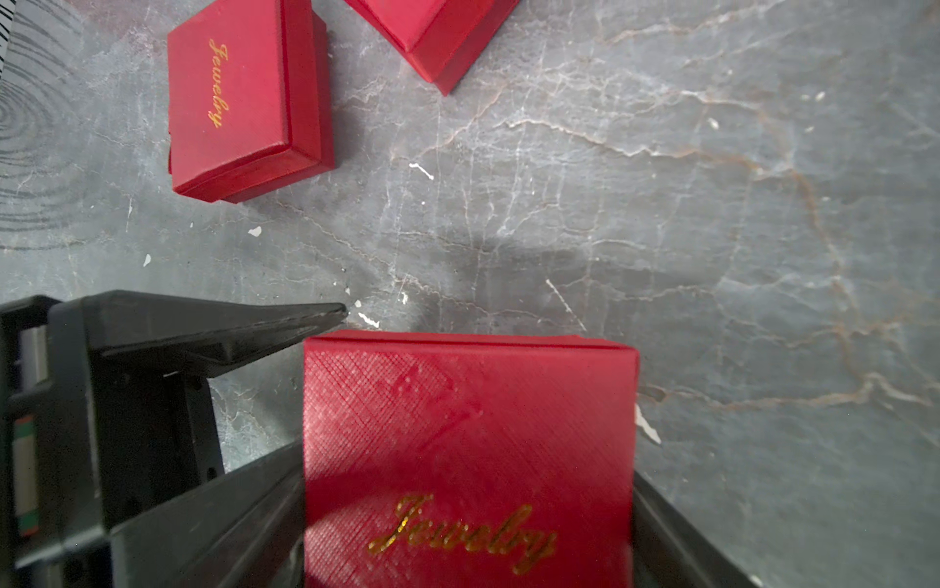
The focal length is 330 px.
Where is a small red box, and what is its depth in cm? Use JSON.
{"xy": [249, 68], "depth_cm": 15.4}
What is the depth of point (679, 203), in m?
0.12
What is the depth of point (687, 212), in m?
0.12
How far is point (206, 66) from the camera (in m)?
0.17
